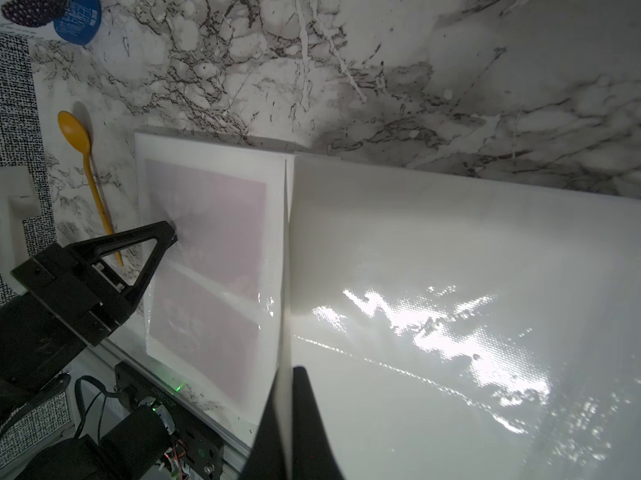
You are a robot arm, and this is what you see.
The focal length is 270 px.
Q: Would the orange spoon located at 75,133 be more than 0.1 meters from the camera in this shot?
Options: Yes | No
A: Yes
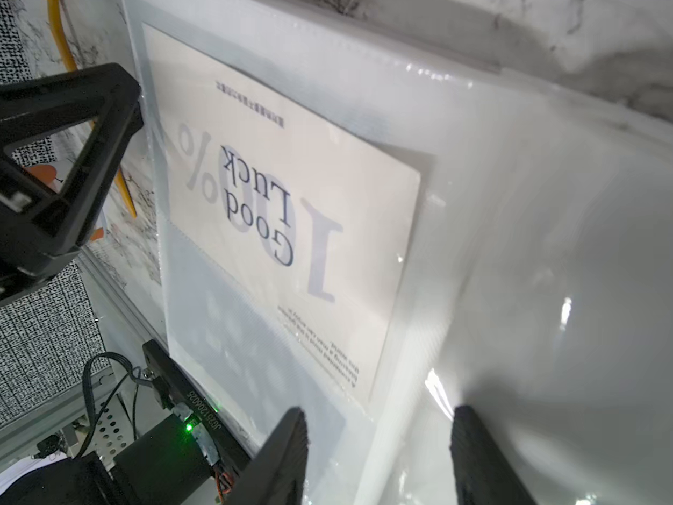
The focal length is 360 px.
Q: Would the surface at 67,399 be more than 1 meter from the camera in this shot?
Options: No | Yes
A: No
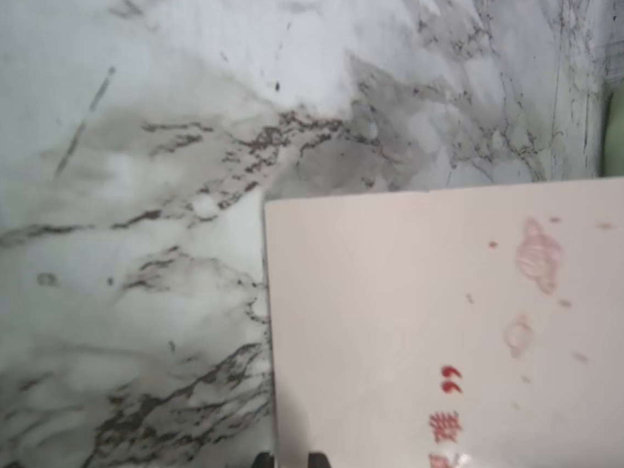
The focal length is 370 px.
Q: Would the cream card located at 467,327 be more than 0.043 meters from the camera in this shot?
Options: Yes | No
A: Yes
